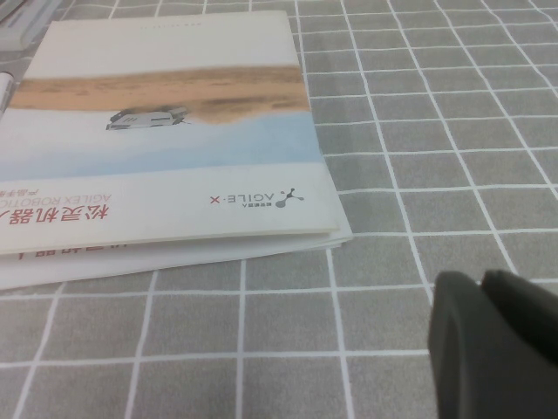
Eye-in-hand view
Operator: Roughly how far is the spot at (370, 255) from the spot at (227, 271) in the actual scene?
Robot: 81 millimetres
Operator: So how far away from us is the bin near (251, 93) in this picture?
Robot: I can't see the bin here.
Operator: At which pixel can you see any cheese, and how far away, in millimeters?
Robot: This photo doesn't show any cheese.
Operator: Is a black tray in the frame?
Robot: no
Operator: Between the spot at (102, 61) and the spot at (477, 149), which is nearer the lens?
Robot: the spot at (477, 149)
